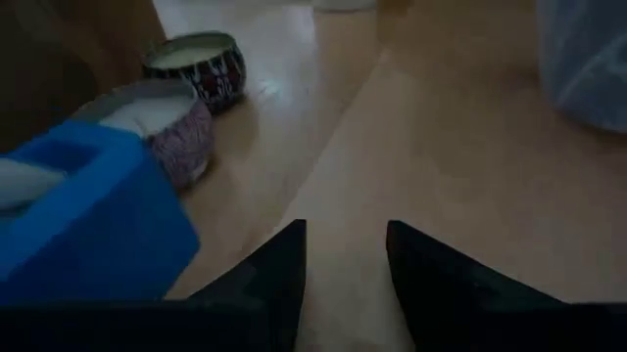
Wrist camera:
the blue block sideways distance from gripper:
Left by 68 millimeters
